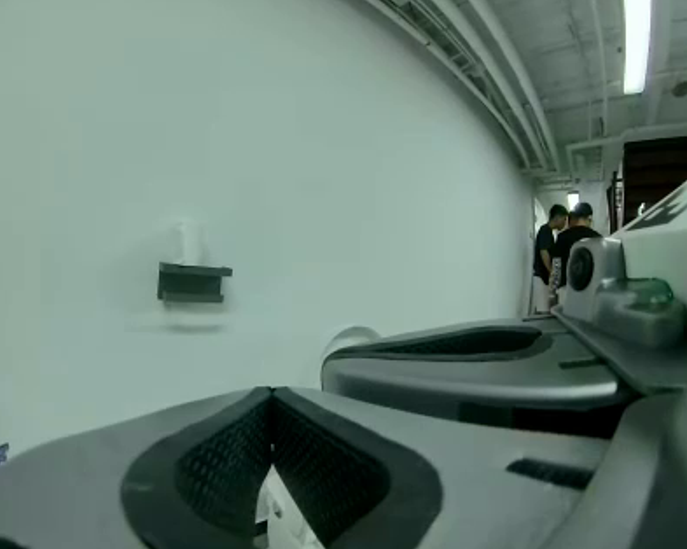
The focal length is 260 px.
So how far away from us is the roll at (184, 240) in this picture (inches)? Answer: 20.6 inches
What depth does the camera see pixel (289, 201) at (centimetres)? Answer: 82.7 centimetres
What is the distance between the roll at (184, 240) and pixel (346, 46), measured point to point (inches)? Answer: 45.6 inches
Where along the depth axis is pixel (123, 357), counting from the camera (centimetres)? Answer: 50.7 centimetres
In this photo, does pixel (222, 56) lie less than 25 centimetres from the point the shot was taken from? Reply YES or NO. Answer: NO
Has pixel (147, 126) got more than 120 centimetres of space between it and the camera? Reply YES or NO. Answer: NO
